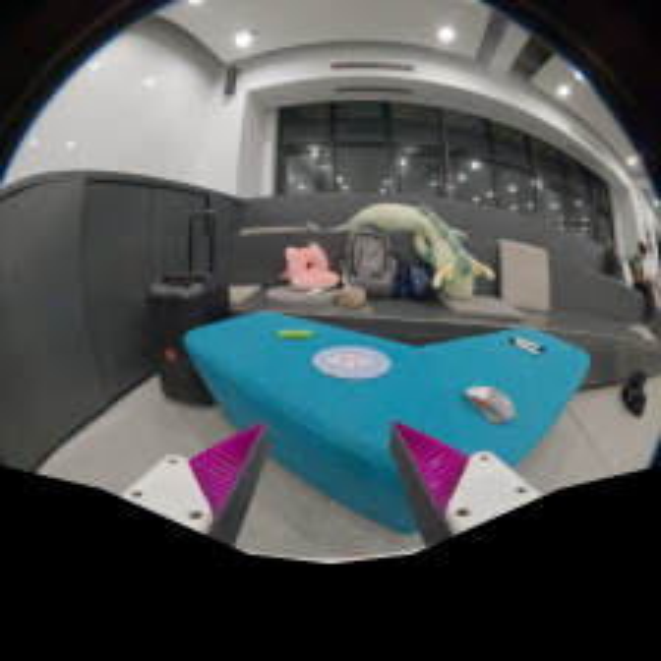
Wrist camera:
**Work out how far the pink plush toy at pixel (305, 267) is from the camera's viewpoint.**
157.8cm

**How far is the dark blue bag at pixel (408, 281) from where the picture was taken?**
147.7cm

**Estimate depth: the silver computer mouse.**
40.8cm

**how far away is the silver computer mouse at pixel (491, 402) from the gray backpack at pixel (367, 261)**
119.1cm

